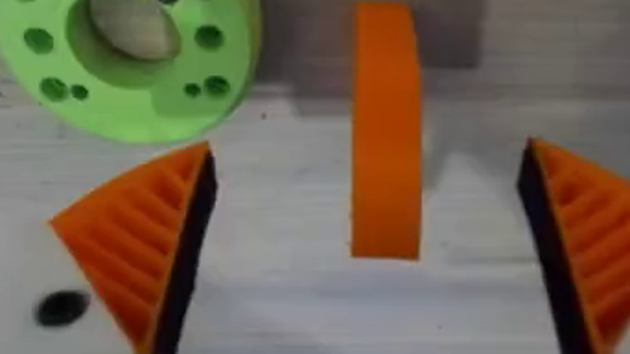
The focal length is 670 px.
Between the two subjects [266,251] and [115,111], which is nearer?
[115,111]

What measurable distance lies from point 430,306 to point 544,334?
2.48 inches

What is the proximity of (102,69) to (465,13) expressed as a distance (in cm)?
13.1

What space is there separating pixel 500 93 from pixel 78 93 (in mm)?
157

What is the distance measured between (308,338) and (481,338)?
88mm

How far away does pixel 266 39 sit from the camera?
0.811 ft

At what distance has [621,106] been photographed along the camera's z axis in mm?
257

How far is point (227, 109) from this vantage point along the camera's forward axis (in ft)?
0.796

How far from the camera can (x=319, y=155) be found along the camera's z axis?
0.279 m

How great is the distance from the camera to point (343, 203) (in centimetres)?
29.4

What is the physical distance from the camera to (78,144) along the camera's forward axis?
11.06 inches

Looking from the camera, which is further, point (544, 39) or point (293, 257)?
point (293, 257)

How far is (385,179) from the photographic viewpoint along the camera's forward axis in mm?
190

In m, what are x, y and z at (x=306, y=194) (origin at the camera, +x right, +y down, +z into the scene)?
(-0.003, 0.007, 0.292)

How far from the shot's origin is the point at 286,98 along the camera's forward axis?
26.3cm

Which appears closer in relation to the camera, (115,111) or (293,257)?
(115,111)

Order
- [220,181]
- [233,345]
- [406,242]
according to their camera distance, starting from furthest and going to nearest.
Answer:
[233,345], [220,181], [406,242]

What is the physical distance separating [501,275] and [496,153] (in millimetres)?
72

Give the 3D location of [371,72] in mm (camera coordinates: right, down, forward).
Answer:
(17, -31, 199)

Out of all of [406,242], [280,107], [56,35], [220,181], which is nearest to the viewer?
[406,242]

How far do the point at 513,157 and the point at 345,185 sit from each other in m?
0.071

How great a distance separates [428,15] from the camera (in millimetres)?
238

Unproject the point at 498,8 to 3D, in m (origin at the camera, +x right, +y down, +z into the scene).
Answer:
(0.066, -0.061, 0.235)
